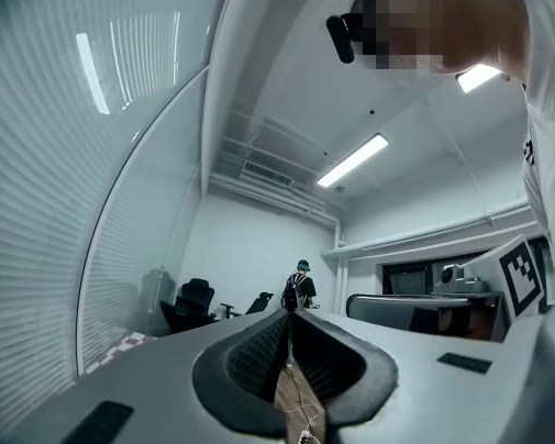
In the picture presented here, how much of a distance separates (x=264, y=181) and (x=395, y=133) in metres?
2.195

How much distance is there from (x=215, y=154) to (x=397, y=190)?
3.224 metres

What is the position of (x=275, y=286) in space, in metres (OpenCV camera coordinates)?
(-0.049, 1.202, 2.956)

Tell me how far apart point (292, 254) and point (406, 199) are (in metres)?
2.368

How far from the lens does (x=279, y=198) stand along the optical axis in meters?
2.999

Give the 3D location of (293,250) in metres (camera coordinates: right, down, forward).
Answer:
(0.336, 0.577, 3.340)

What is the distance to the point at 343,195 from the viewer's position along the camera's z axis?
3.457m

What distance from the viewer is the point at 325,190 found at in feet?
11.260

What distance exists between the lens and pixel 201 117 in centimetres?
120.4

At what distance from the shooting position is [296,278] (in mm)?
2351

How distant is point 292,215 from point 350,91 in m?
2.507

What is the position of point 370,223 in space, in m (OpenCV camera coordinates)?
(1.845, 0.026, 2.980)

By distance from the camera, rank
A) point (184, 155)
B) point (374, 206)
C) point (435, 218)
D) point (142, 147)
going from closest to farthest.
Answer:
1. point (142, 147)
2. point (184, 155)
3. point (435, 218)
4. point (374, 206)

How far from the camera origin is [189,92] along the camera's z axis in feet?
2.552

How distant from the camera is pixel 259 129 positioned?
2.394 meters

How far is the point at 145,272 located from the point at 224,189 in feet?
7.793

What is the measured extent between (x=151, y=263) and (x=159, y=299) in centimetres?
59.2

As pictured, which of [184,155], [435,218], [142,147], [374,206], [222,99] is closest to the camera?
[142,147]

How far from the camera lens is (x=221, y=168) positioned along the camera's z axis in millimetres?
3009

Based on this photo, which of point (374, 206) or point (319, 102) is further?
point (374, 206)

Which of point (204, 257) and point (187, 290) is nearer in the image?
point (187, 290)

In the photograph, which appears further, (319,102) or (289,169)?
(289,169)

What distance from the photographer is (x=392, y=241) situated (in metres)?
2.096
